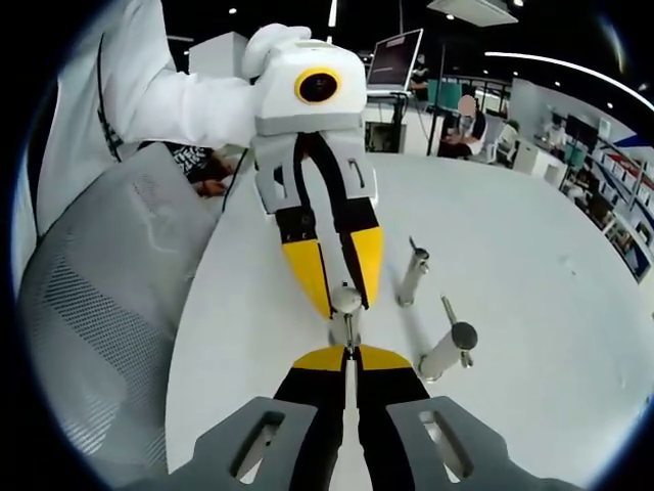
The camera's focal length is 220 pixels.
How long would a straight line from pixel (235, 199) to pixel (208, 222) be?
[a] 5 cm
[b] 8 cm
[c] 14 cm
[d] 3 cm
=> b
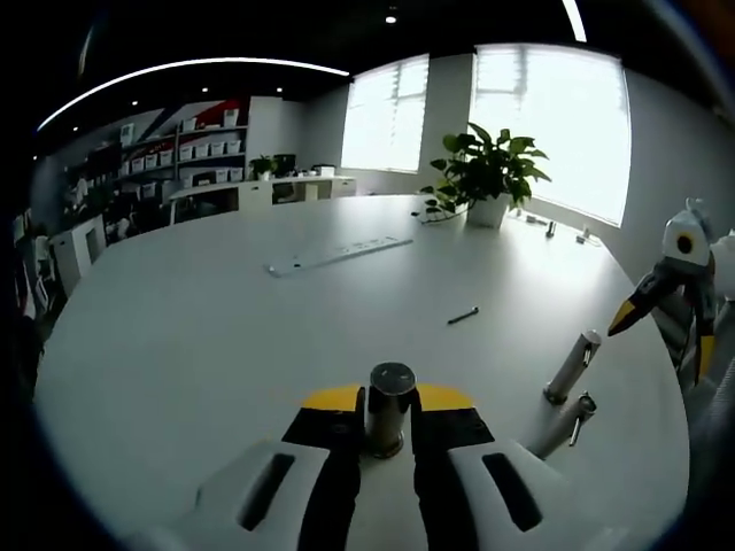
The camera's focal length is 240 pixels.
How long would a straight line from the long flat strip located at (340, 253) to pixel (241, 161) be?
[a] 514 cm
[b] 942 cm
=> a
